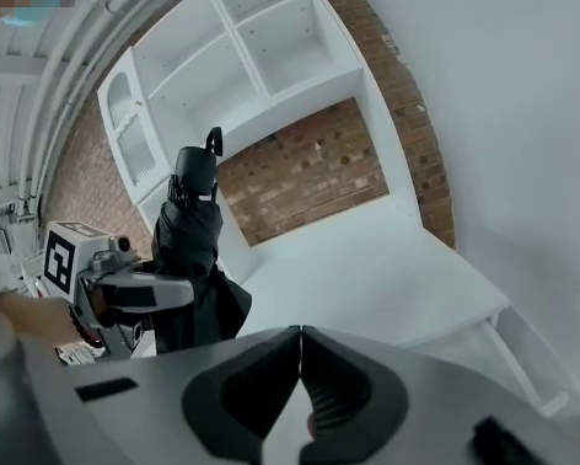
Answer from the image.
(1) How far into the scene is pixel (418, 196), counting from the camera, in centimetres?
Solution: 76.1 centimetres
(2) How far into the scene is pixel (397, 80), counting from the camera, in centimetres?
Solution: 60.9 centimetres
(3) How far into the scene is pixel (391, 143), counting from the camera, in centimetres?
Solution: 47.4 centimetres
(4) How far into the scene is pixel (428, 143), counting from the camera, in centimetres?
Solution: 67.2 centimetres
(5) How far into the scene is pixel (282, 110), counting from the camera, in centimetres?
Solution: 52.7 centimetres
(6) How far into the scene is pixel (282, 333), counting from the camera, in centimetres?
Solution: 10.0 centimetres
